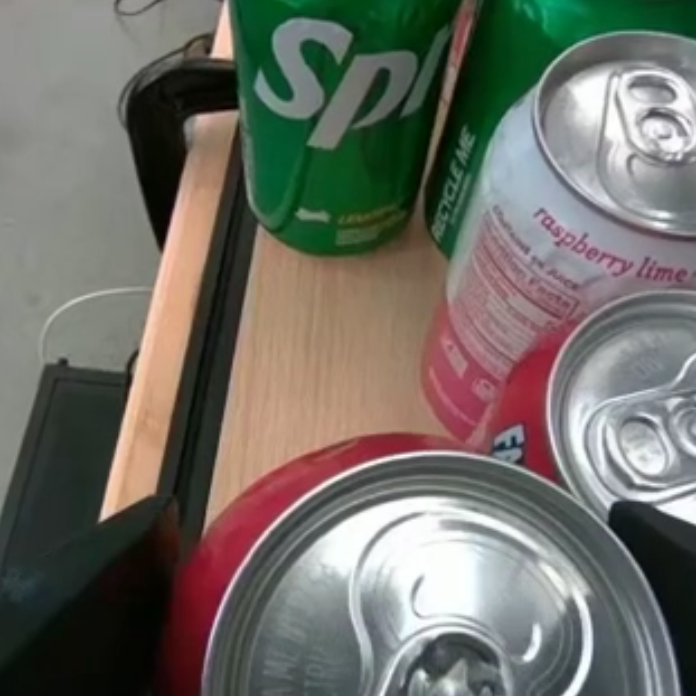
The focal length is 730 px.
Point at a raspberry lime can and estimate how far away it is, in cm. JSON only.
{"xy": [616, 207], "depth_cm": 13.8}
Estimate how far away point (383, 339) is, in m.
0.257
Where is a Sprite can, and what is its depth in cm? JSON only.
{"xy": [334, 106], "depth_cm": 19.8}
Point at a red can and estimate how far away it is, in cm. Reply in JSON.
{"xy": [403, 632], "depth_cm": 7.8}
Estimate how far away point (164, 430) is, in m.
0.282
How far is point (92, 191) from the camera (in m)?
1.346
